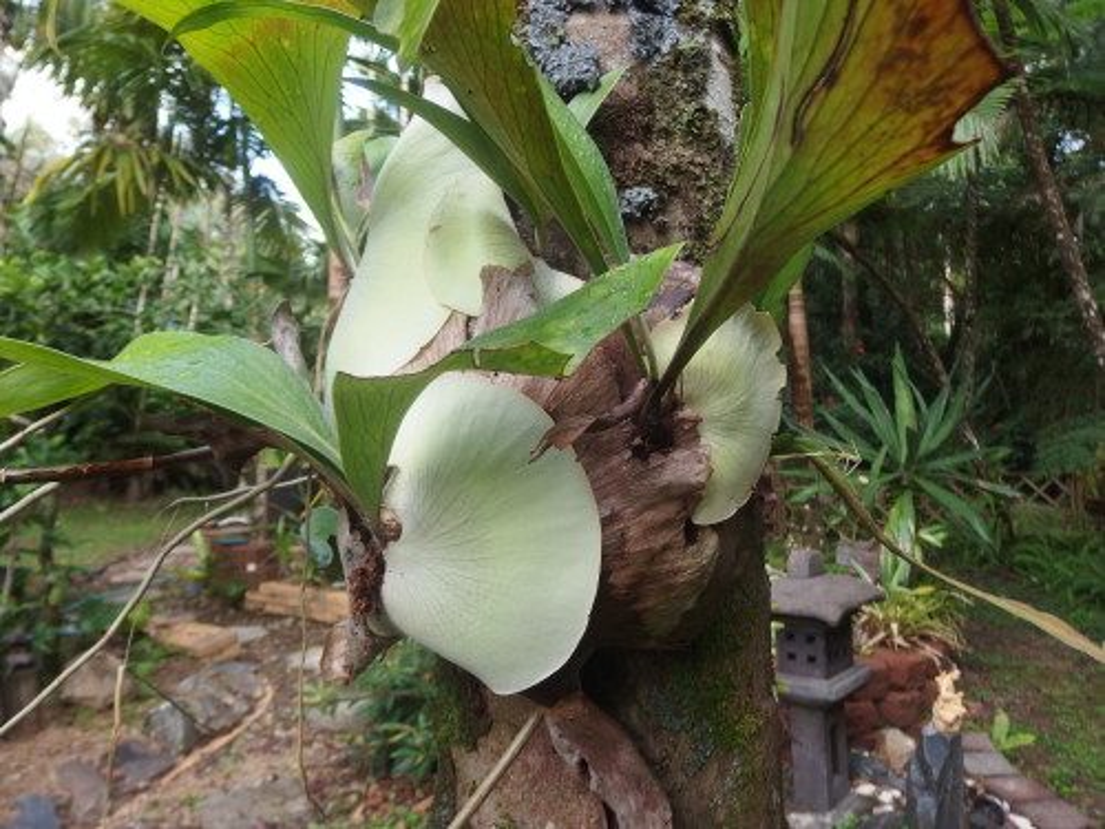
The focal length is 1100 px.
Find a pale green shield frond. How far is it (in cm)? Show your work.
Position in the image: (489, 536)
Edge pixels: (458, 374), (518, 690)
Size in the image = sqrt((518 - 458)^2 + (690 - 374)^2) = 322 px
True size: about 25.9 cm
Distance from the camera = focal length * true size / size in the image = 1100 * 25.9 / 322 = 88.5 cm
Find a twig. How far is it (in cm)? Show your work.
Position in the image: (301, 679)
Edge pixels: (308, 500), (319, 819)
Size in the image = sqrt((319 - 308)^2 + (819 - 500)^2) = 319 px
True size: about 29.2 cm
Distance from the camera = focal length * true size / size in the image = 1100 * 29.2 / 319 = 100.7 cm
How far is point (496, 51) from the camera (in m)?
0.88
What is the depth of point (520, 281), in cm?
92.8
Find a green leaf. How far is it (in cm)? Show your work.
Position in the image: (487, 352)
Edge pixels: (341, 445), (677, 250)
Size in the image = sqrt((677 - 341)^2 + (445 - 250)^2) = 388 px
True size: about 29.3 cm
Distance from the camera = focal length * true size / size in the image = 1100 * 29.3 / 388 = 83.1 cm
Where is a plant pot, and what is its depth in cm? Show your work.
Position in the image: (239, 560)
Edge pixels: (204, 540), (277, 575)
Size in the image = sqrt((277 - 204)^2 + (575 - 540)^2) = 81 px
True size: about 36.6 cm
Distance from the camera = focal length * true size / size in the image = 1100 * 36.6 / 81 = 497.0 cm
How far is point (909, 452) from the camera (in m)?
4.20
